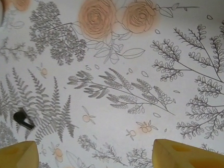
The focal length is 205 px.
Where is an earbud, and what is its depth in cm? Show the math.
Location: (22, 119)
Endpoints: (16, 112), (33, 129)
Size in the image = sqrt((33 - 16)**2 + (129 - 112)**2) = 24 px
Physical size ~ 3.2 cm
Distance from the camera = focal length * physical size / size in the image = 205 * 3.2 / 24 = 27.3 cm
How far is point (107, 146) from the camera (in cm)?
20.8
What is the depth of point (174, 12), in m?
0.16
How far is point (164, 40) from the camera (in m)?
0.16
